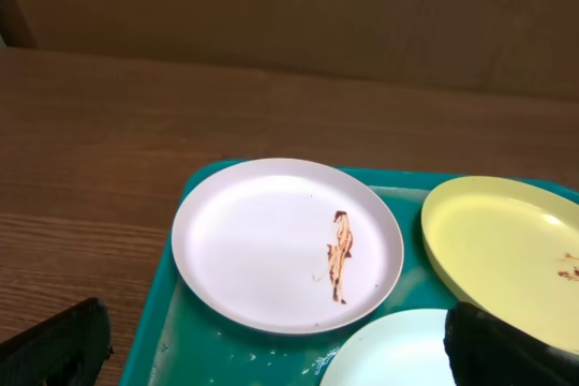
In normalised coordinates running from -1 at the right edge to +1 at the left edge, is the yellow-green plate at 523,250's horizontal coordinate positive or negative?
negative
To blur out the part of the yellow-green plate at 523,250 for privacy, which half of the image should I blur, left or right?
right
